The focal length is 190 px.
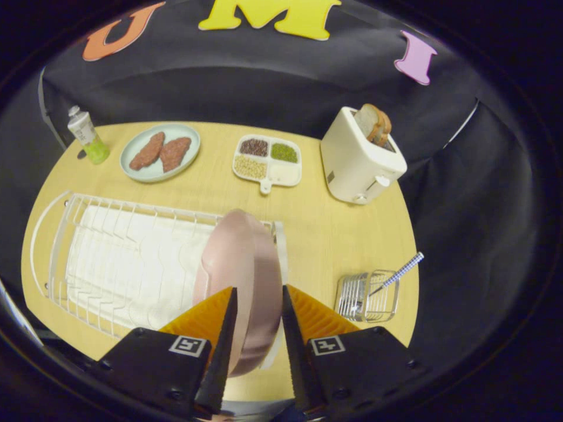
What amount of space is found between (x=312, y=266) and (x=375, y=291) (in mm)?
134

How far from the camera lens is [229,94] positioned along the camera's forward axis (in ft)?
1.44

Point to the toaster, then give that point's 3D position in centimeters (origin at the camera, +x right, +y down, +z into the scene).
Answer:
(358, 161), at (14.9, -10.9, 33.2)

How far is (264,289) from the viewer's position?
11.5cm

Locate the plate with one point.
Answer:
(237, 275)

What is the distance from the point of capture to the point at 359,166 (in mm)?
336

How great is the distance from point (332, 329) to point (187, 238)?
0.951 feet

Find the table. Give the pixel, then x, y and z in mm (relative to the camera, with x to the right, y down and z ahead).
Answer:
(337, 234), at (124, 59, 403)

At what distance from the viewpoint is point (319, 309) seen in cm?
10.4

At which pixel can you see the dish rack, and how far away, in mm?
(114, 257), 229 mm

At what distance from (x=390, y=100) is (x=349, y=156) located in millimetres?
401

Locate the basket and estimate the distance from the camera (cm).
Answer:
(368, 296), 25.0 cm

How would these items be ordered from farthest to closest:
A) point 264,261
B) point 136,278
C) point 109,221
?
point 109,221
point 136,278
point 264,261

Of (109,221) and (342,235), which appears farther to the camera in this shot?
(342,235)

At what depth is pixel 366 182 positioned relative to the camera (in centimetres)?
35.9

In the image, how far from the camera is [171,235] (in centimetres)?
29.0

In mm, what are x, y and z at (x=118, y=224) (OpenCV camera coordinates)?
(-312, 27, 262)

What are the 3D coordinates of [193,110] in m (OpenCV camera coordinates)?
(-0.266, -0.371, 0.468)

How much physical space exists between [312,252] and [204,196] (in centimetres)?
25.1

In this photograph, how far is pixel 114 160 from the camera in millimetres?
335

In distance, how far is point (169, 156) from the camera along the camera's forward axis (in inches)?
14.44

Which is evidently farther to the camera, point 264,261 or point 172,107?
point 172,107
